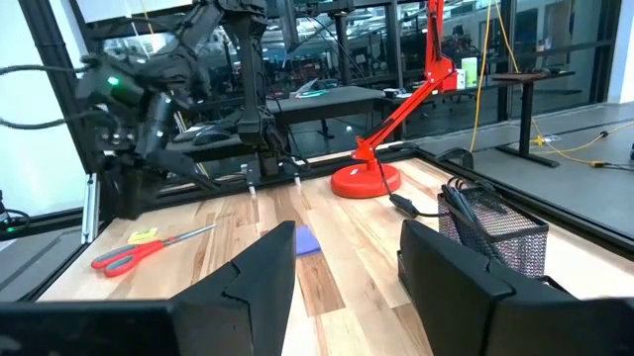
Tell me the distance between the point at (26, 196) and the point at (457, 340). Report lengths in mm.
3400
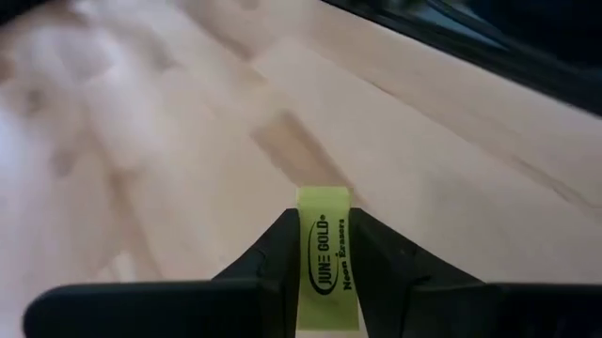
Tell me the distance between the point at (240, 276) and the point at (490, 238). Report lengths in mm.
118
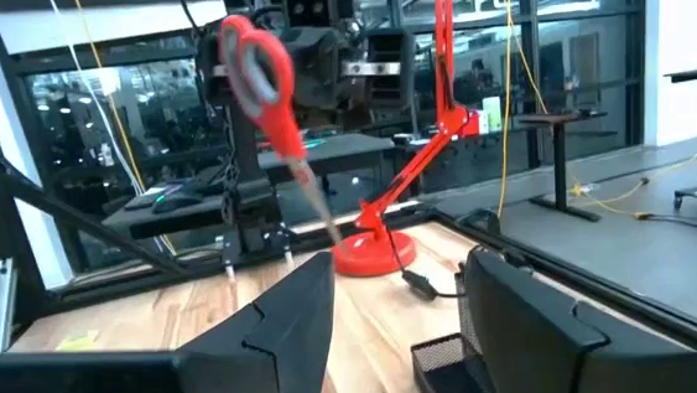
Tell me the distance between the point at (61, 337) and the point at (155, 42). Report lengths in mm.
3263
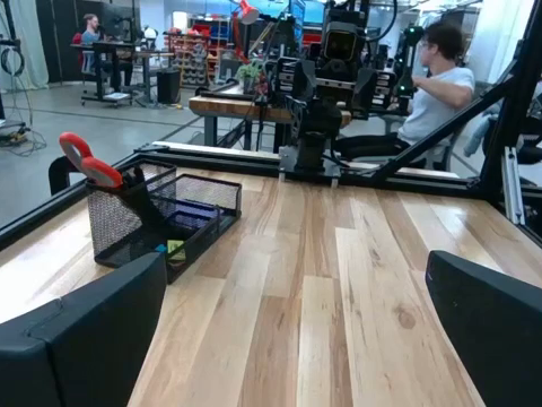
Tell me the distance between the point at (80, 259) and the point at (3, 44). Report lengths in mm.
4164
